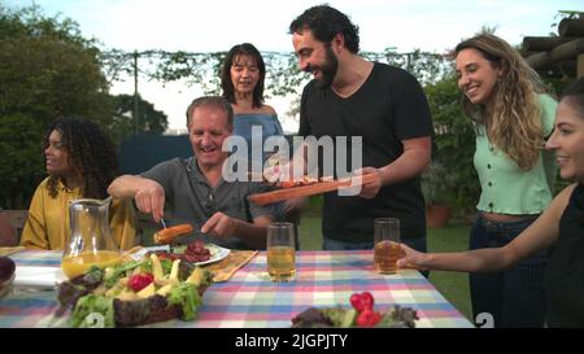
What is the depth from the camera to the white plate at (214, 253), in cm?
250.4
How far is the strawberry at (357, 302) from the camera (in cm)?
152.8
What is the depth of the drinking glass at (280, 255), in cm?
222.9
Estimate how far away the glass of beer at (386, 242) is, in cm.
227.9
